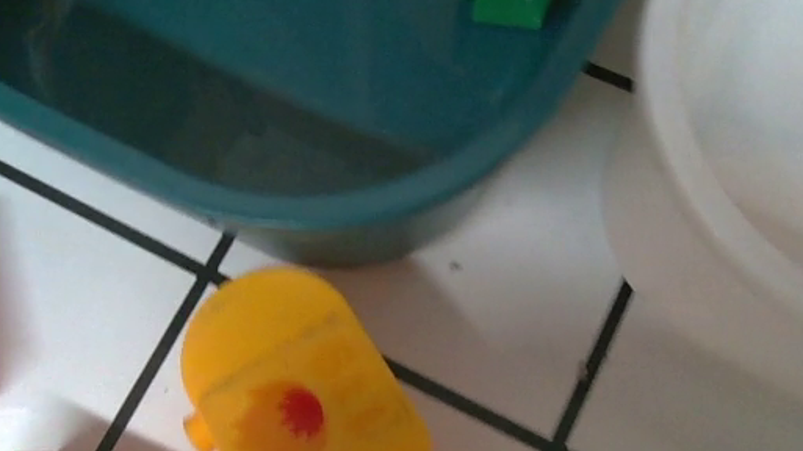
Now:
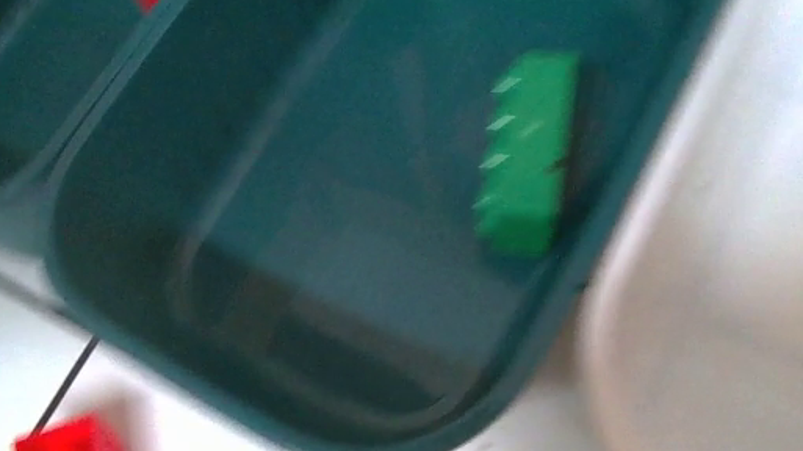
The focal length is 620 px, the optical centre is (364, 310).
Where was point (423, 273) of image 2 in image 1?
[382, 47]
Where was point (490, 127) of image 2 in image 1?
out of view
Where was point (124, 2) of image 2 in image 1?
out of view
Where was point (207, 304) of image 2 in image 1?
[87, 83]
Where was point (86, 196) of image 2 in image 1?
out of view
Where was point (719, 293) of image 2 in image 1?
[751, 80]
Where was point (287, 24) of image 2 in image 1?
out of view
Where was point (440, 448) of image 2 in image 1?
[438, 189]
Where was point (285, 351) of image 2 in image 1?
[196, 144]
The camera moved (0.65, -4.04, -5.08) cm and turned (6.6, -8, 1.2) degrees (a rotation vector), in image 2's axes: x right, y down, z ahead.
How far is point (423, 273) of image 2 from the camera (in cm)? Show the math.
In image 1: (382, 47)
Lens distortion: small
Corrected for the turn = (382, 47) rotated by (-6.6, 8, -1.2) degrees = (462, 124)
Parallax in y = 124 - 273 = -149 px
Pixels from centre = 124 - 310 = -186 px
Depth = (focal length * move down - pixels from centre * move ahead) / parallax = (620 * (-4.04) - (-186) * (-5.08)) / (-149) = (-2504.8 - 944.88) / (-149) = -3449.68 / (-149) = 23.2 cm
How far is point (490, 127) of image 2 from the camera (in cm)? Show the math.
In image 1: out of view, so can't triangulate
Depth: about 24.5 cm
